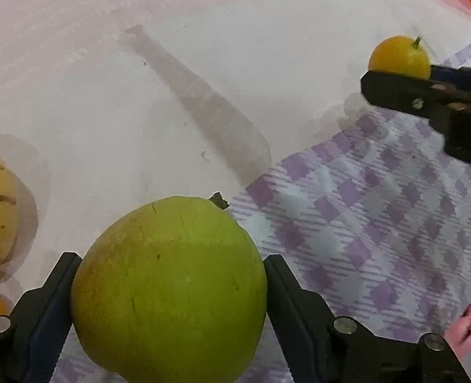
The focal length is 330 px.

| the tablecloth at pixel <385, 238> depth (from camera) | 17.5 centimeters. |
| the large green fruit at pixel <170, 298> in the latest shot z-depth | 8.2 centimeters. |
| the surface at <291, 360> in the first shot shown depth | 8.5 centimeters. |
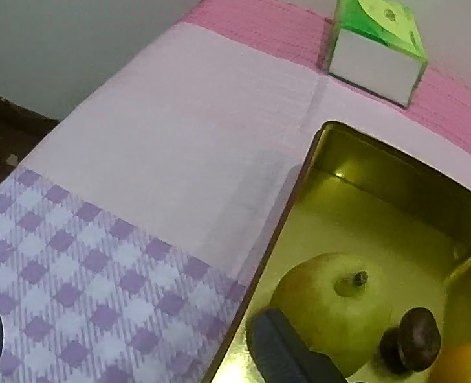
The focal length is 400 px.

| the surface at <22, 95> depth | 83.9 centimeters. |
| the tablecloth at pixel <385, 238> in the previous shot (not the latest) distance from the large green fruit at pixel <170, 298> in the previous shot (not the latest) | 13.9 centimeters. |
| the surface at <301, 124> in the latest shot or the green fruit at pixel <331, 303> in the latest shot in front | The green fruit at pixel <331, 303> in the latest shot. |
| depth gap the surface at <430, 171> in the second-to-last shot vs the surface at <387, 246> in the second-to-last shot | 3.1 centimeters. |
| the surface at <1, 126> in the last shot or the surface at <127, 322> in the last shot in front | The surface at <127, 322> in the last shot. |
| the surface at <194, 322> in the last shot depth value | 21.0 centimeters. |
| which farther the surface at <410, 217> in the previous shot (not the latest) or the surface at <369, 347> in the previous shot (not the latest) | The surface at <410, 217> in the previous shot (not the latest). |
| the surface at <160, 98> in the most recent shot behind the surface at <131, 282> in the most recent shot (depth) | 10.4 centimeters. |
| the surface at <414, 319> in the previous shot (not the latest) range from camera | 16.1 centimeters. |
